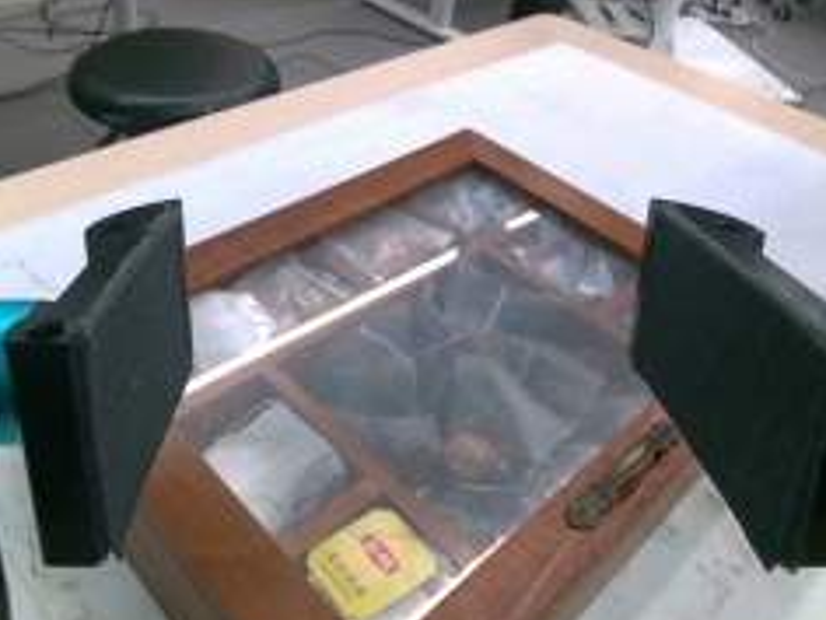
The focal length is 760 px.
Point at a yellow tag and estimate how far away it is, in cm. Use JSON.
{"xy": [369, 562], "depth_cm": 22.3}
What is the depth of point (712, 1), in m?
2.855
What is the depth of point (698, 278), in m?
0.096
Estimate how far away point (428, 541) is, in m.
0.231
